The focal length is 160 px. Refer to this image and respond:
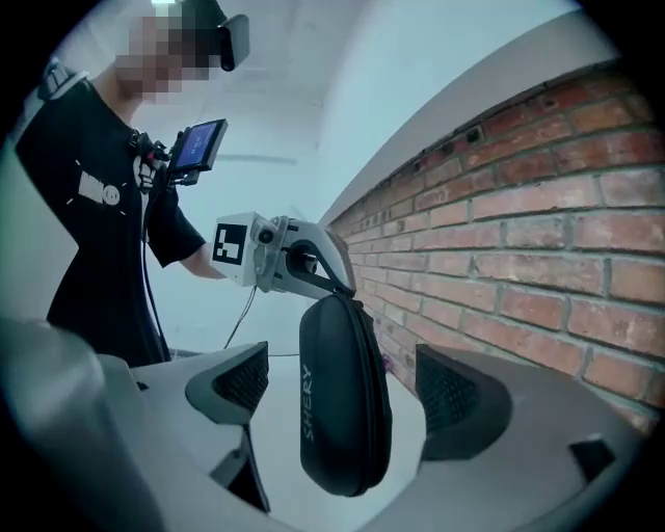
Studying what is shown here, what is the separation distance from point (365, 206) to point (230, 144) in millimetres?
1645

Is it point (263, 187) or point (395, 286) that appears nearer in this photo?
point (395, 286)

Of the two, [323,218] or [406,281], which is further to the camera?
[323,218]

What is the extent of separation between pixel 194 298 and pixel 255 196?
110.7cm

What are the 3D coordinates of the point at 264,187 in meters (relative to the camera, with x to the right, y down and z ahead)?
(-0.695, -0.787, 1.347)

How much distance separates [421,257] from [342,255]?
0.32 m

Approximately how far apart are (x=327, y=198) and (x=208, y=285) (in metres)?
1.25

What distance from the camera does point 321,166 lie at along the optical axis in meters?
1.10

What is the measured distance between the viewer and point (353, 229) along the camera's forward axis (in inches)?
33.47

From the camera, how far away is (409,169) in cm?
42.4

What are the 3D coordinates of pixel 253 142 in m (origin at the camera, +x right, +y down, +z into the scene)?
(-0.858, -1.301, 1.253)

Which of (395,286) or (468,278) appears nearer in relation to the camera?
(468,278)

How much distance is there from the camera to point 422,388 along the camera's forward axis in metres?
0.07

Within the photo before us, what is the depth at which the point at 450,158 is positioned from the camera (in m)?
0.28

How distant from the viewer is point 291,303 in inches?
53.53

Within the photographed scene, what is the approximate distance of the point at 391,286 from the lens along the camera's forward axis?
0.52 m

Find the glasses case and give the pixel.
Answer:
(343, 396)

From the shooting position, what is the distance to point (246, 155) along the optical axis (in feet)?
4.12
